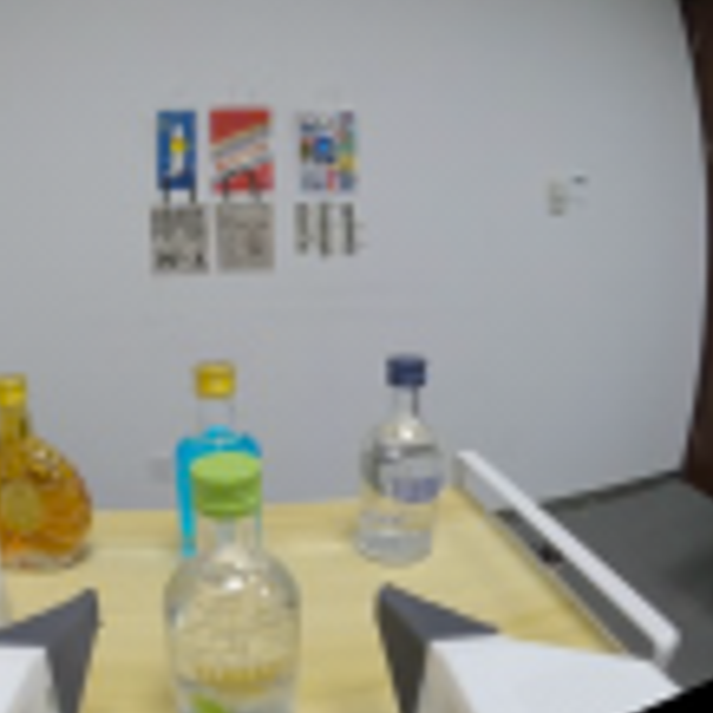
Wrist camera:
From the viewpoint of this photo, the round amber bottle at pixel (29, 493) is 22.1 centimetres away.
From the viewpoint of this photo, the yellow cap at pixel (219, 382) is 23.6 centimetres away.
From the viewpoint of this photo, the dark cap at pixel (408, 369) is 25.8 centimetres away.
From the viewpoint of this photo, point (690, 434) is 270.3 centimetres away.
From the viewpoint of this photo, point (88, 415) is 184.7 centimetres away.
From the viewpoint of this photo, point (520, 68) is 203.5 centimetres away.
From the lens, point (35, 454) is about 22.3 centimetres away.
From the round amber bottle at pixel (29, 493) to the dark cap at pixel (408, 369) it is 18.1 centimetres.
